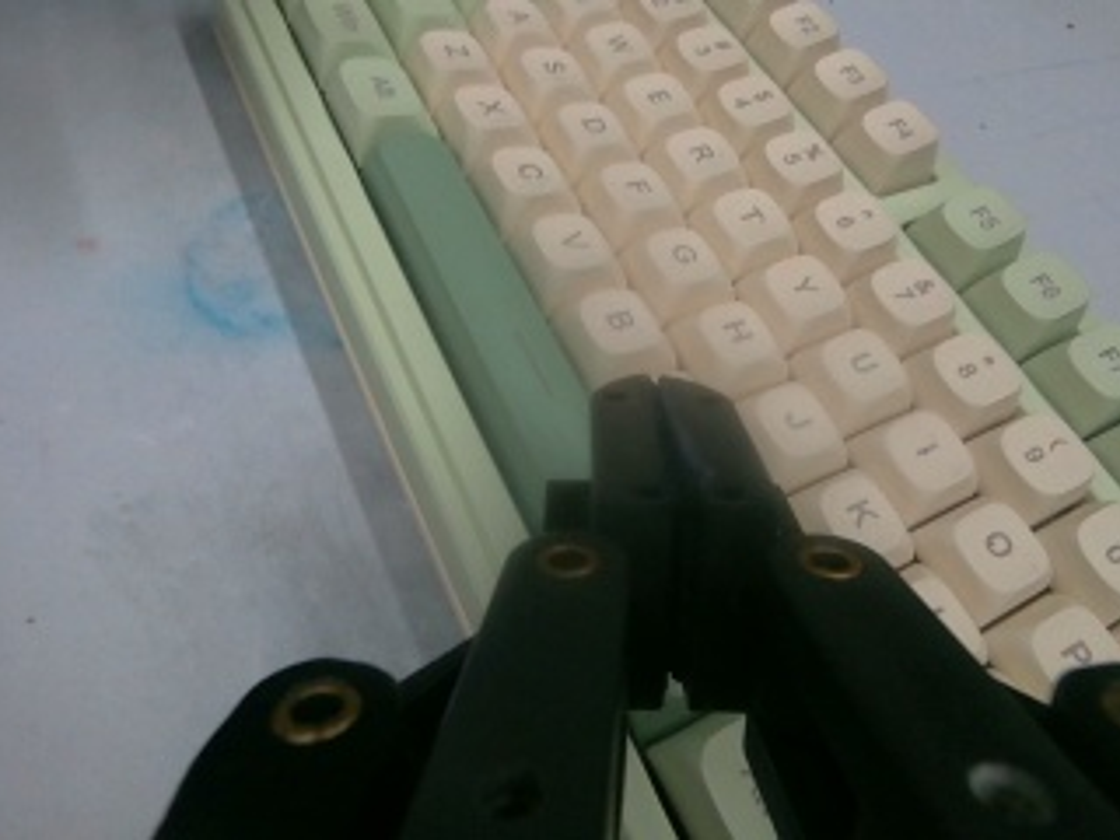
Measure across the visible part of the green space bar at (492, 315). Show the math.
Real size ≈ 1.7 cm
Edge pixels: (440, 342), (531, 297)
Size in the image = √((531 − 440)² + (342 − 297)²) = 102 px
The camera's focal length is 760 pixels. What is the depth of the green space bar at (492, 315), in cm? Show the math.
Distance = focal length × real size / size in the image = 760 × 1.7 / 102 = 12.7 cm
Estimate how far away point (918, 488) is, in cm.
12.6
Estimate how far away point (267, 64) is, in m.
0.161
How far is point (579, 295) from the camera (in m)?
0.133
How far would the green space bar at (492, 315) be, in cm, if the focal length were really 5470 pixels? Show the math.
Distance = focal length × real size / size in the image = 5470 × 1.7 / 102 = 91.2 cm
